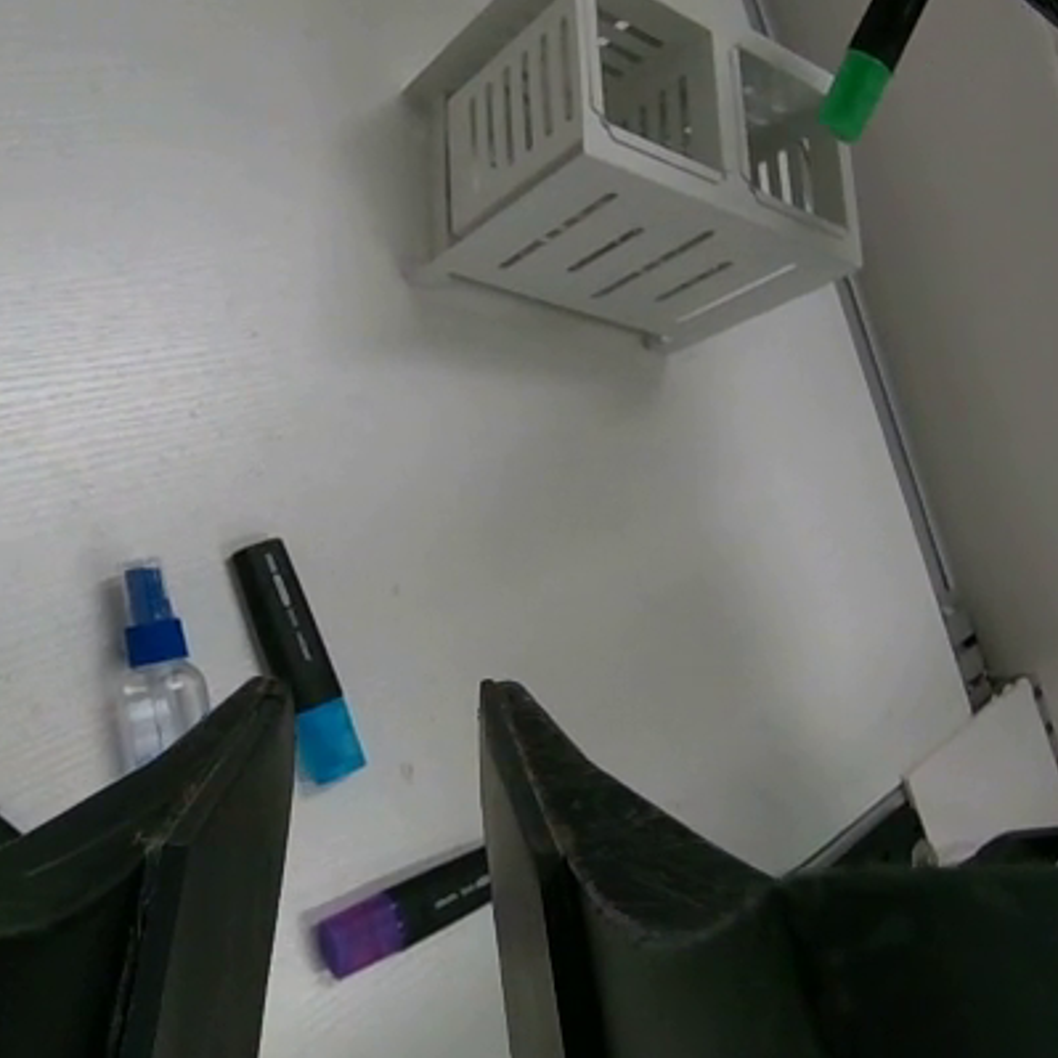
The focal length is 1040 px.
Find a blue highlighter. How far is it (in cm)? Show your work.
Pixel: (277, 611)
Endpoints: (254, 544), (340, 778)
Span in pixels = √((340 - 254)² + (778 - 544)²) = 249 px
Actual span ≈ 10.4 cm
Depth = focal length · actual span / span in pixels = 1040 · 10.4 / 249 = 43.4 cm
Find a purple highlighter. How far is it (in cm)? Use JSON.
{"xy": [425, 902], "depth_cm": 44.8}
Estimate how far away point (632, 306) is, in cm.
54.8
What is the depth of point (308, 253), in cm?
48.2
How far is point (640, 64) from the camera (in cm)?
48.9
